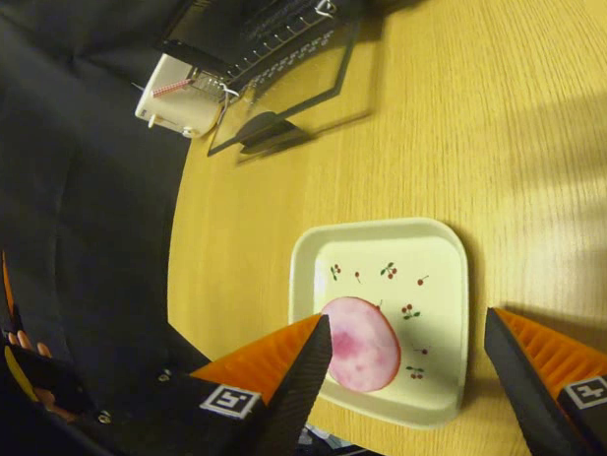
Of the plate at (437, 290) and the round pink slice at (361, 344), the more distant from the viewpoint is the round pink slice.
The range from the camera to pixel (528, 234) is 13.4 centimetres.
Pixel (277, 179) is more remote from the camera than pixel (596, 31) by 24.0 centimetres.
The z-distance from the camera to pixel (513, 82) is 14.8 centimetres.
